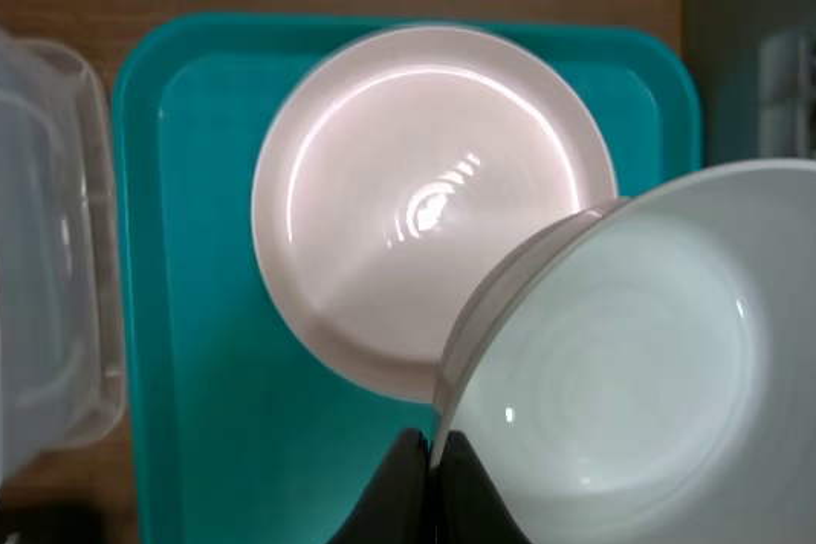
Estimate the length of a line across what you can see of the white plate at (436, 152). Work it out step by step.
Actual size ≈ 18.2 cm
Edge pixels: (289, 325), (534, 56)
Size in pixels = √((534 - 289)² + (325 - 56)²) = 364 px
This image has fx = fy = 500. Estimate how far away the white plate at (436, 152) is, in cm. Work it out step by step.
Depth = focal length × actual size / size in pixels = 500 × 18.2 / 364 = 25.0 cm
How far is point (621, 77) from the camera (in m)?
0.282
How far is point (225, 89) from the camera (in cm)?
24.9
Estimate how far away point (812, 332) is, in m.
0.118
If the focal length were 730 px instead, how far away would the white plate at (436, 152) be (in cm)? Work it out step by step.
Depth = focal length × actual size / size in pixels = 730 × 18.2 / 364 = 36.5 cm
